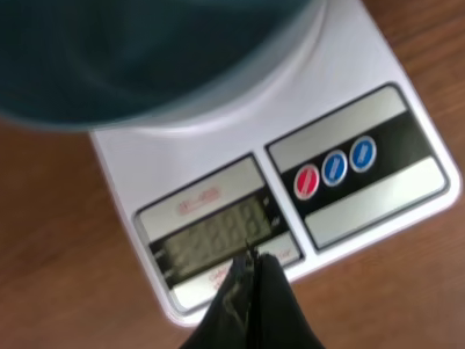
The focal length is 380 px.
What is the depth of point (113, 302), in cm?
20.5
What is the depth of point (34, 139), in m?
0.230
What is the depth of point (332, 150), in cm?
17.6
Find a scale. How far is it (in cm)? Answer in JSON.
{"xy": [303, 171], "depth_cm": 17.6}
